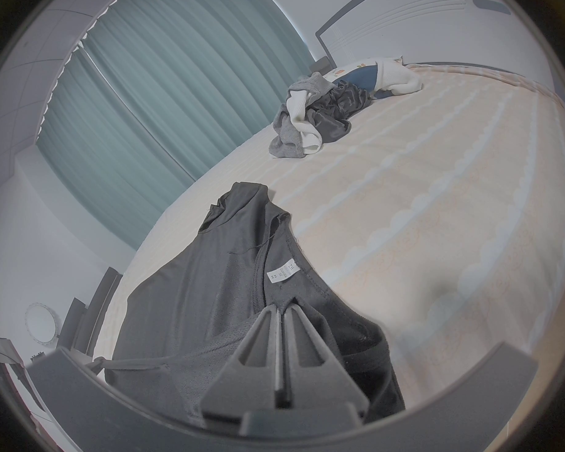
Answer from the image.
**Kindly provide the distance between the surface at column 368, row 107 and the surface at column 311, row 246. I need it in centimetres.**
44 centimetres

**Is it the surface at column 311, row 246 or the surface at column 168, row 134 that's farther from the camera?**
The surface at column 168, row 134

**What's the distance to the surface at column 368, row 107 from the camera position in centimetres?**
34 centimetres

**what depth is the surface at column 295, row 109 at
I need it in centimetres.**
29 centimetres

